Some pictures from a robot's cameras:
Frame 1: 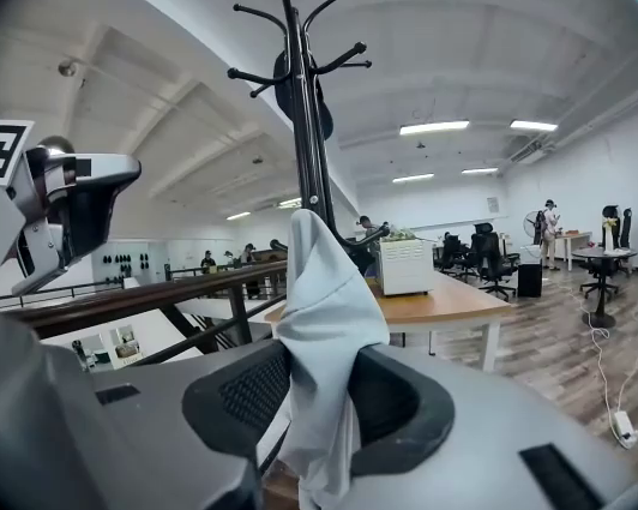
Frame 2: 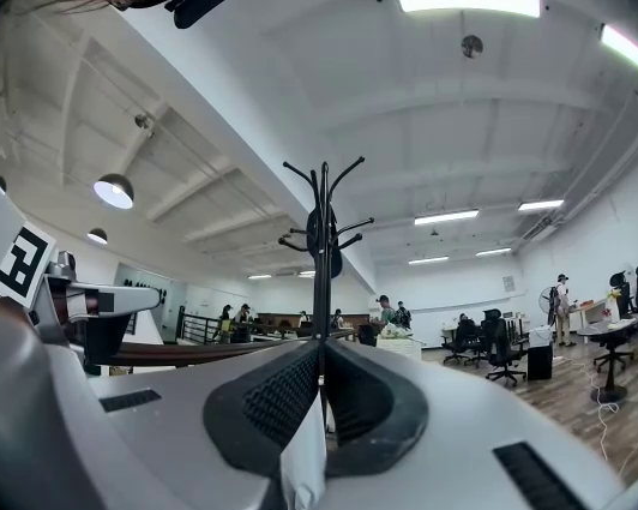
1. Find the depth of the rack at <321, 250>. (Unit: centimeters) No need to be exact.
About 53 cm.
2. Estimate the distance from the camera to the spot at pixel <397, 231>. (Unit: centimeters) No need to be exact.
About 440 cm.
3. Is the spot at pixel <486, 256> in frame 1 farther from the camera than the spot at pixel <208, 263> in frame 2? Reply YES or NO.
NO.
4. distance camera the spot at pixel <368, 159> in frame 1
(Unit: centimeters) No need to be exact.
About 432 cm.
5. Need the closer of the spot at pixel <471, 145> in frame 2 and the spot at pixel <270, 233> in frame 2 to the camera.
The spot at pixel <471, 145> in frame 2.
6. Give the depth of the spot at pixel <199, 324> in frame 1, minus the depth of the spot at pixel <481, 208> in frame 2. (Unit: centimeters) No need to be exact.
76 cm.
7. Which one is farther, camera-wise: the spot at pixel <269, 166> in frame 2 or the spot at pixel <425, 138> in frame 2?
The spot at pixel <425, 138> in frame 2.
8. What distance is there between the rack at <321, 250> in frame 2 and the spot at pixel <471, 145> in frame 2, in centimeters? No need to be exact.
About 348 cm.
